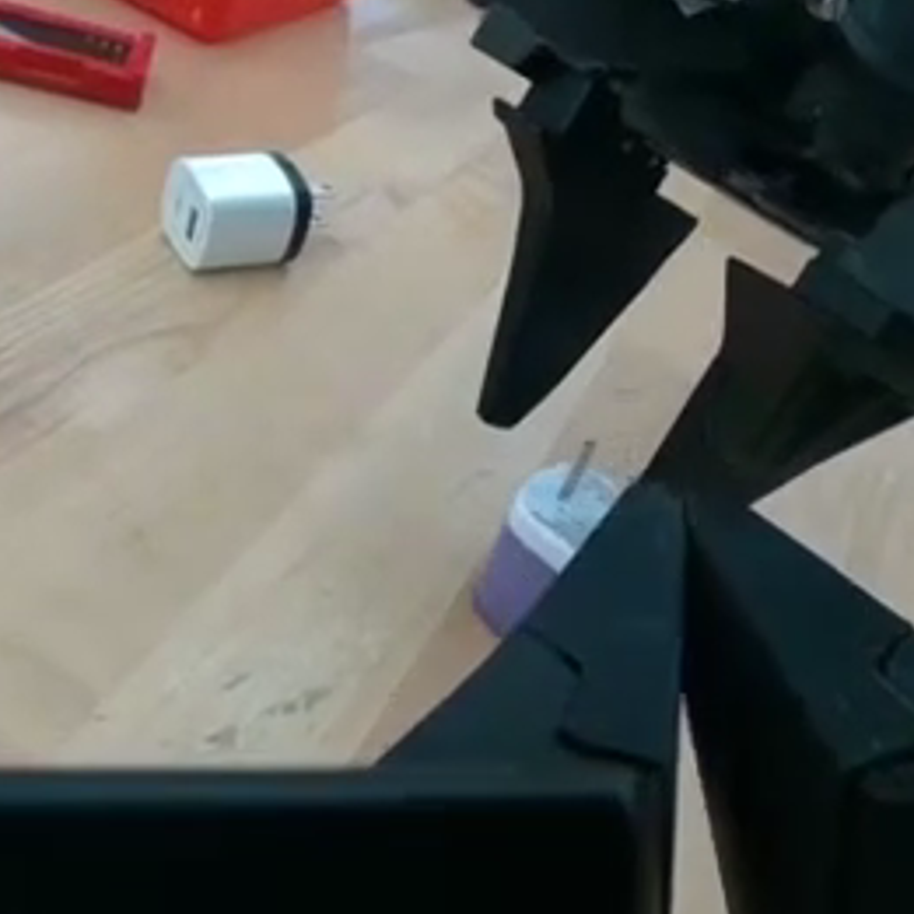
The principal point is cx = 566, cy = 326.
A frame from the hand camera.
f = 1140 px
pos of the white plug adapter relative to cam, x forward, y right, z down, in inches (12.9, -3.7, -1.5)
